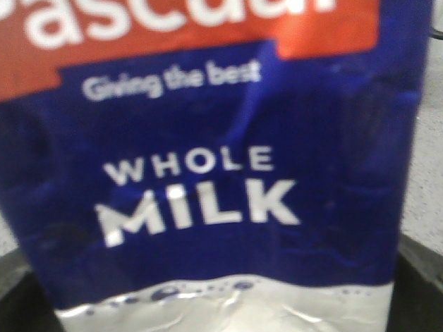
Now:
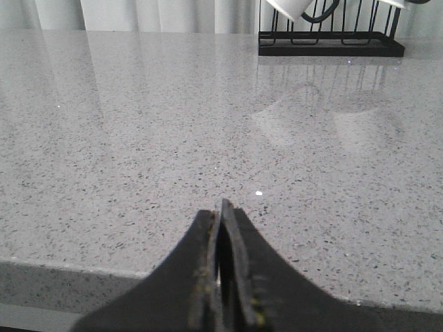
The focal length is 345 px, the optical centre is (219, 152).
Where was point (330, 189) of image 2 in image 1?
out of view
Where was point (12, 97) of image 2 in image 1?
out of view
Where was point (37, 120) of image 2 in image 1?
out of view
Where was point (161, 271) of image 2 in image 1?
on the gripper
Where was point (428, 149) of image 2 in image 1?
out of view
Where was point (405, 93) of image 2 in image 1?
out of view
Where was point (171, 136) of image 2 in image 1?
out of view
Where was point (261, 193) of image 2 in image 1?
out of view
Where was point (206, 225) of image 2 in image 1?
on the gripper
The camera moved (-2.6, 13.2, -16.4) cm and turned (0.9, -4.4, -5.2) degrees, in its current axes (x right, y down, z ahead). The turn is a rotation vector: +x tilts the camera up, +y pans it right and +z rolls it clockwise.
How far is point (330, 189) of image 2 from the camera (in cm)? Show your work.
Same point in image 1: out of view, so can't triangulate
Depth: about 24.2 cm
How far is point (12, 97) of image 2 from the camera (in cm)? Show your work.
Same point in image 1: out of view, so can't triangulate
Depth: about 40.8 cm
